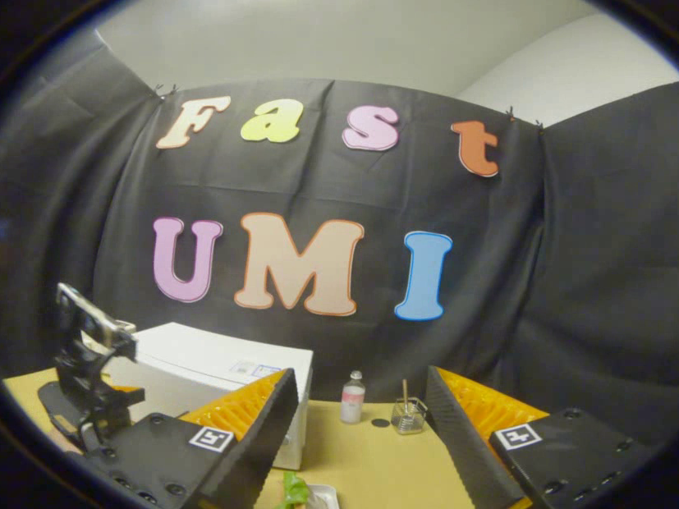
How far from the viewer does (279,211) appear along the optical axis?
2.617ft

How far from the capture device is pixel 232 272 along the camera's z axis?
77.5 cm

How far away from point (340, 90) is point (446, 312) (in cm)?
102.5

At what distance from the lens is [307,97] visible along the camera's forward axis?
0.827 m

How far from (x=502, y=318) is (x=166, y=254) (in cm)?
116.3

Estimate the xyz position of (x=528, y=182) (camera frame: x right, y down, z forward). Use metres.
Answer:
(0.706, -0.318, 0.771)

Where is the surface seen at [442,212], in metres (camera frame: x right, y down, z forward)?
(0.337, -0.160, 0.804)

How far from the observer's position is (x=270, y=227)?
792 millimetres

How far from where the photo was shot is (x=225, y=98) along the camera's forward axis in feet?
2.697

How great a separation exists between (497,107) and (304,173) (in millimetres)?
1453

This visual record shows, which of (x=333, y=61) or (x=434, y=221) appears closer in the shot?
(x=434, y=221)

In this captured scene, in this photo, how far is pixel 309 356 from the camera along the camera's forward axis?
1.993 ft

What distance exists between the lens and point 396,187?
81.6 centimetres

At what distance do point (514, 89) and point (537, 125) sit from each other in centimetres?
63.7

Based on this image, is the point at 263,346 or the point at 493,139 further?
the point at 493,139

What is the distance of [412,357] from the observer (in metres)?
0.783

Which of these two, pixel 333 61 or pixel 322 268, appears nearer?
pixel 322 268

